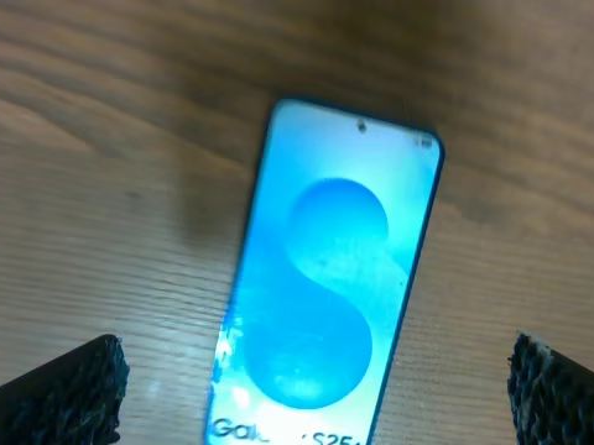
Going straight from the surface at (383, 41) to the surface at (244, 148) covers 74 millimetres.
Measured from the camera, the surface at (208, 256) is 175 millimetres away.
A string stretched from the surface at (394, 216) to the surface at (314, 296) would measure 47 millimetres.
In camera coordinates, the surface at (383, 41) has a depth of 168 millimetres.
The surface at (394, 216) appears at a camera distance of 168 millimetres.
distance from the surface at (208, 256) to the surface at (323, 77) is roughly 90 millimetres
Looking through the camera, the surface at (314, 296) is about 170 millimetres away.
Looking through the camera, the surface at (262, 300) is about 170 millimetres away.
